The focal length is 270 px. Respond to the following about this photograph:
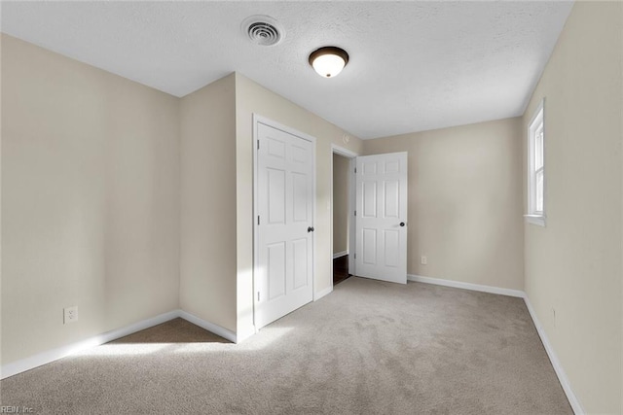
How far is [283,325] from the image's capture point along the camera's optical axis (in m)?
2.79

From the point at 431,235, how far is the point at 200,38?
12.7 feet

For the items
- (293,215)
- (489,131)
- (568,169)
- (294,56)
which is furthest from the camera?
(489,131)

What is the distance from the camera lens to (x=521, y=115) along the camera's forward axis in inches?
140

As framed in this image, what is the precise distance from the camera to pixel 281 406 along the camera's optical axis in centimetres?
165

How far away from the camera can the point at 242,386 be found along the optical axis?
6.05 feet

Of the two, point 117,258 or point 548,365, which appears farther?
point 117,258

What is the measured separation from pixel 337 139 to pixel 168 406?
3.49 meters

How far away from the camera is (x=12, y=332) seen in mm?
1946

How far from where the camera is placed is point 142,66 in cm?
238

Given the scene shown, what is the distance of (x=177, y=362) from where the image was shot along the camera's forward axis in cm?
213

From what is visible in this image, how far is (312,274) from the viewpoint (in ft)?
11.4

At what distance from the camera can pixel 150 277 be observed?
2783 mm

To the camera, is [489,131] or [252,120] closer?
[252,120]

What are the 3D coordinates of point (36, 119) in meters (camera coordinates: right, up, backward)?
(-2.08, 0.67, -2.07)

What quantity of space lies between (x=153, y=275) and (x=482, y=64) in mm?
3646

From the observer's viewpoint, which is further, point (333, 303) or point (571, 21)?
point (333, 303)

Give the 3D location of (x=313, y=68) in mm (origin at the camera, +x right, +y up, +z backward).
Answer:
(20, 1169, -2297)

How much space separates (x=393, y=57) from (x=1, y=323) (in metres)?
3.48

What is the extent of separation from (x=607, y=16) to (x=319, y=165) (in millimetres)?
2728

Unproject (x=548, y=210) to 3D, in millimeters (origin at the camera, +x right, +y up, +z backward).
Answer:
(1900, -23, -2191)

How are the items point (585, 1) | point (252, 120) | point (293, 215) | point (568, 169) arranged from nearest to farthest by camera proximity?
point (585, 1)
point (568, 169)
point (252, 120)
point (293, 215)

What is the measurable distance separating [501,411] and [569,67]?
215 cm
